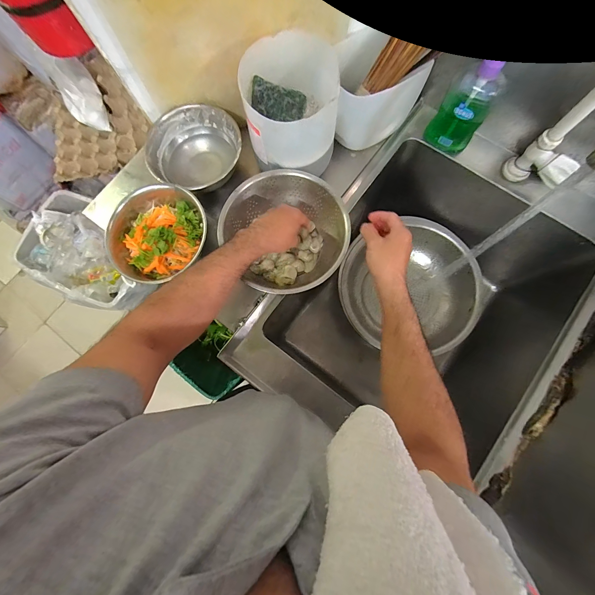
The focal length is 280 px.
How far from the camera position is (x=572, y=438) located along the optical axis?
38.2 cm

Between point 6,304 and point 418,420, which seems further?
point 6,304

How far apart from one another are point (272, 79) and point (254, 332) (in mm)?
425

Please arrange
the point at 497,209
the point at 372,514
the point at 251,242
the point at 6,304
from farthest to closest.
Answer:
the point at 6,304 > the point at 497,209 > the point at 251,242 > the point at 372,514

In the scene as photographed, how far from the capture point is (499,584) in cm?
16.8

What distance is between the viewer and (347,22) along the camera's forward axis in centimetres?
44.7

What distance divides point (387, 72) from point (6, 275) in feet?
5.958

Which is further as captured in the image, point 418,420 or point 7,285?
point 7,285

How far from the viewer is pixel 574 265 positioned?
55.7 centimetres

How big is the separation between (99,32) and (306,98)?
1.029 feet

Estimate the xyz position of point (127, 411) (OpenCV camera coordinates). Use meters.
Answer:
(-0.145, 0.097, 0.238)

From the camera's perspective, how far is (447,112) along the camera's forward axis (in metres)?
0.512

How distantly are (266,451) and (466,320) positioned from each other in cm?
63.3

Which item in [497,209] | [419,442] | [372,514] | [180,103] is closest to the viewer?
[372,514]

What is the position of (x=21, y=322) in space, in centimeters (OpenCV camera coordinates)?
(-131.3, 11.9, 132.9)

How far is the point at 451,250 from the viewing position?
71.8 centimetres

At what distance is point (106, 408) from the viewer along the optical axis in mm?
222

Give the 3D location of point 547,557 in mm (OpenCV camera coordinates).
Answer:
(296, 307, 331)

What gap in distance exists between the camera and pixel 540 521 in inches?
14.01

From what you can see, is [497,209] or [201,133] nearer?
[201,133]

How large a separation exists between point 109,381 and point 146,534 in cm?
12.6

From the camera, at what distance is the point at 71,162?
2.229 feet

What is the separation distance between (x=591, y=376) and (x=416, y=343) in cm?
30.2
